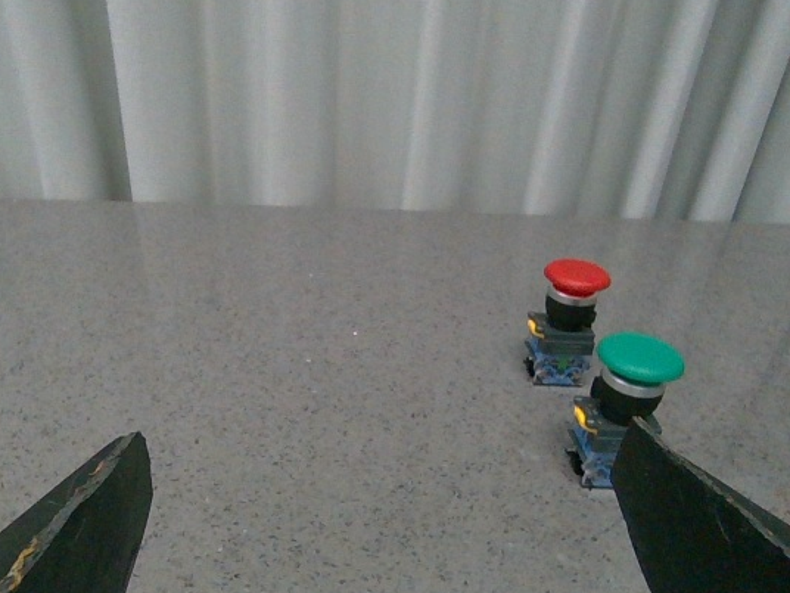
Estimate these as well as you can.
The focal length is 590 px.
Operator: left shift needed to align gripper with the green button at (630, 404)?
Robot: No.
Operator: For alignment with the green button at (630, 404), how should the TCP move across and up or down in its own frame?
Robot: Right 13.5 centimetres and down 10.3 centimetres.
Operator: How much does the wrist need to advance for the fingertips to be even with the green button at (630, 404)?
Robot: ~13.9 centimetres.
